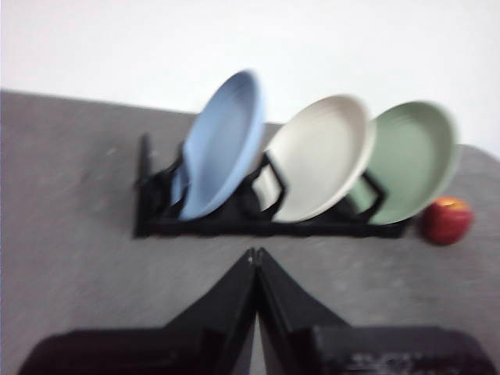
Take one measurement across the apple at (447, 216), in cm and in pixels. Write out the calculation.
Real span ≈ 7.5 cm
Edge pixels: (439, 243), (454, 198)
Apparent span = √((454 − 439)² + (243 − 198)²) = 47 px
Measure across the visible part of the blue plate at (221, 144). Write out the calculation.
Real span ≈ 18.4 cm
Edge pixels: (182, 219), (256, 80)
Apparent span = √((256 − 182)² + (219 − 80)²) = 157 px
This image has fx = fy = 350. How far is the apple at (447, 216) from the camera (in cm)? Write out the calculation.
Distance from the camera = focal length × real span ÷ apparent span = 350 × 7.5 ÷ 47 = 55.9 cm
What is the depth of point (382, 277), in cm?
46.9
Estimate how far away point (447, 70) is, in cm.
89.6
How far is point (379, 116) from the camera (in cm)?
59.4
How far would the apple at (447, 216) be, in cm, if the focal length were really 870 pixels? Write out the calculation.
Distance from the camera = focal length × real span ÷ apparent span = 870 × 7.5 ÷ 47 = 138.8 cm
